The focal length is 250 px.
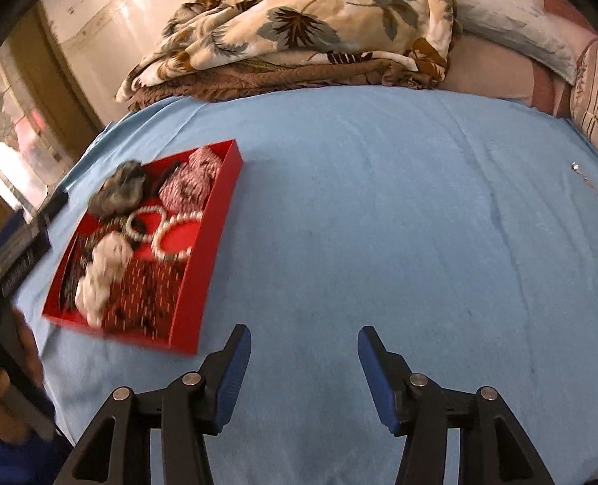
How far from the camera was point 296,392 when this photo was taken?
14.0 centimetres

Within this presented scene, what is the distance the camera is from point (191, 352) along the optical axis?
161 mm

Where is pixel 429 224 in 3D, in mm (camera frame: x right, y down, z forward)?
(115, -18, 200)

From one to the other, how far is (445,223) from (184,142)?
41.4cm

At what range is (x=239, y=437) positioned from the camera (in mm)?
124

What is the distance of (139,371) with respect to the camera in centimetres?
16.0

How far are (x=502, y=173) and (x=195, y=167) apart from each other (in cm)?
36.4

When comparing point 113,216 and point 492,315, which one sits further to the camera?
point 113,216

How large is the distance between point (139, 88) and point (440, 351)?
0.890 meters

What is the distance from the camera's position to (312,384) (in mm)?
142

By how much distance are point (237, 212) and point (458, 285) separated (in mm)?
214

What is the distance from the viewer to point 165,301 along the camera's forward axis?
0.532ft

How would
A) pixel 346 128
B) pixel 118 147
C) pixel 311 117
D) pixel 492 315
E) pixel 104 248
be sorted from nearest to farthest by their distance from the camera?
pixel 492 315
pixel 104 248
pixel 346 128
pixel 311 117
pixel 118 147

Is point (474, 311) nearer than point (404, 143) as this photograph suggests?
Yes

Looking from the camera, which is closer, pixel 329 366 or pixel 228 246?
pixel 329 366

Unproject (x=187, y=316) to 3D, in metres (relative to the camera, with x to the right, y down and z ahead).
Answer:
(-0.081, 0.051, 0.161)

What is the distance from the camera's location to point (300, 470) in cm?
10.6

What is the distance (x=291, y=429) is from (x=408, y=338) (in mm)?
98

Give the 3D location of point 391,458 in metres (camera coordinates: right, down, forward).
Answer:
(0.057, 0.129, 0.101)

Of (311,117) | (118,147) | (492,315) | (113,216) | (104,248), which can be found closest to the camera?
(492,315)

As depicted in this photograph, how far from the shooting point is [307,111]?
36.5cm

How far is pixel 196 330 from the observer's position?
0.562 ft

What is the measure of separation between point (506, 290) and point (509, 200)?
116 mm
